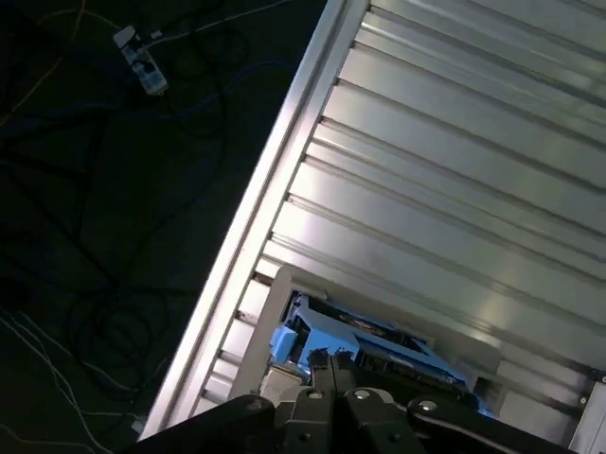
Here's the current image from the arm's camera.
camera to point x=122, y=207 longer than camera to the pale holder at pixel x=276, y=313?
[a] Yes
[b] No
[a] Yes
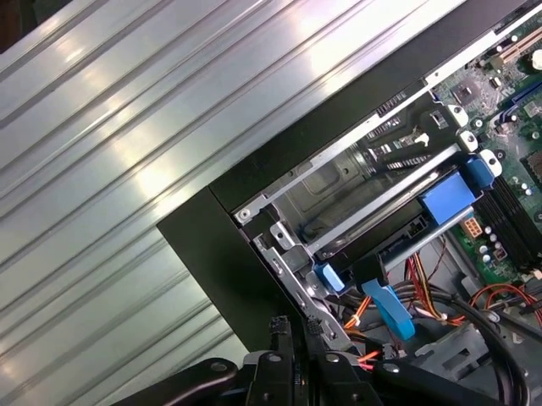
camera to point x=518, y=223 longer than camera to the case wall at pixel x=216, y=255?
[a] No
[b] Yes
[b] Yes
